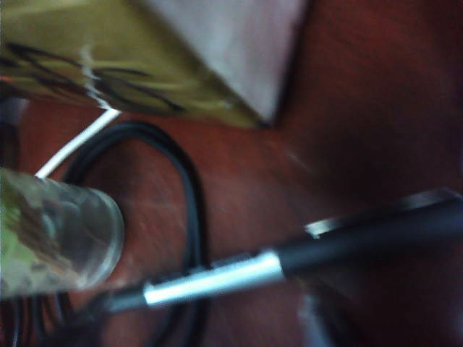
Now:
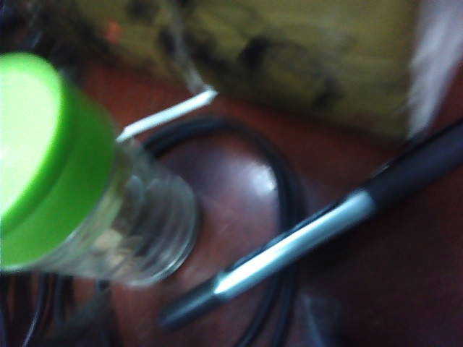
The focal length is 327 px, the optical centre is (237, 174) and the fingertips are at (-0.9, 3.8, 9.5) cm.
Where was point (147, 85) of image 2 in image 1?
[68, 109]
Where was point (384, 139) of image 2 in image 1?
[245, 127]
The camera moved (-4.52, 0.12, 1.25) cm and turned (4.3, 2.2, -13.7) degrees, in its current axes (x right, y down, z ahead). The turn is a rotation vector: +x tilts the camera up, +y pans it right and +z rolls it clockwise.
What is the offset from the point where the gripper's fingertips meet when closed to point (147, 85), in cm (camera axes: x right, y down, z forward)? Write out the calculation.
Match in image 1: (68, 109)
Lens distortion: small
Without the rotation = (68, 109) rotated by (-4.3, -2.2, 13.7) degrees = (72, 93)
Shift in x = 72 - 147 = -75 px
Pixels from centre = 72 - 237 = -165 px
Depth = (focal length · move right - pixels from centre · move ahead) / shift = (327 · (-4.52) - (-165) · 1.25) / (-75) = (-1478.04 - (-206.25)) / (-75) = -1271.79 / (-75) = 17.0 cm
Right of the camera = (x - centre x) · depth / focal length = (147 - 237) · 17.0 / 327 = -4.7 cm
Down from the camera = (y - centre y) · depth / focal length = (85 - 174) · 17.0 / 327 = -4.6 cm
From the fingertips = (right, down, depth) - fingertips = (-4.7, -4.6, 17.0) - (-0.9, 3.8, 9.5) = (-3.8, -8.4, 7.5) cm
Would closing now pinch that exact spot? no
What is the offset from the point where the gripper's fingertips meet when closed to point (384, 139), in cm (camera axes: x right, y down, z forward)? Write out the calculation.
Match in image 1: (245, 127)
Lens distortion: small
Without the rotation = (245, 127) rotated by (-4.3, -2.2, 13.7) degrees = (240, 153)
Shift in x = 240 - 384 = -144 px
Pixels from centre = 240 - 237 = 3 px
Depth = (focal length · move right - pixels from centre · move ahead) / shift = (327 · (-4.52) - 3 · 1.25) / (-144) = (-1478.04 - 3.75) / (-144) = -1481.79 / (-144) = 10.3 cm
Right of the camera = (x - centre x) · depth / focal length = (384 - 237) · 10.3 / 327 = 4.6 cm
Down from the camera = (y - centre y) · depth / focal length = (139 - 174) · 10.3 / 327 = -1.1 cm
From the fingertips = (right, down, depth) - fingertips = (4.6, -1.1, 10.3) - (-0.9, 3.8, 9.5) = (5.5, -4.9, 0.8) cm
Would closing now pinch that exact spot? no
